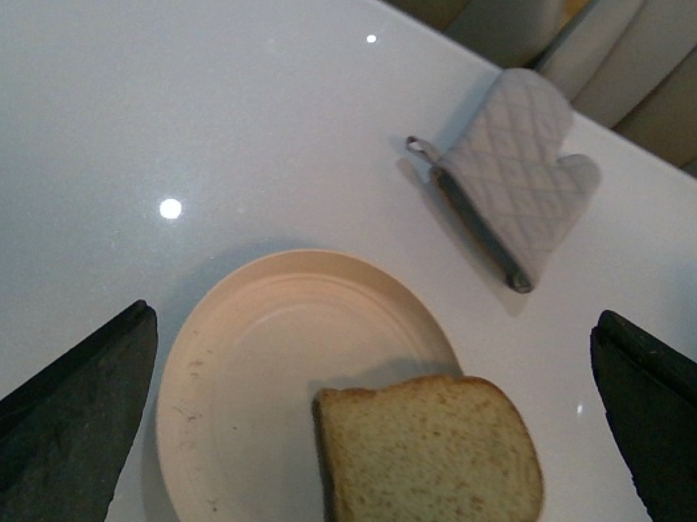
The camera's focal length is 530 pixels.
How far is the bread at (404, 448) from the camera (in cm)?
35.2
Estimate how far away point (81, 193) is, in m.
0.383
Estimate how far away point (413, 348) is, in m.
0.407
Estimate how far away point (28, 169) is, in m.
0.377
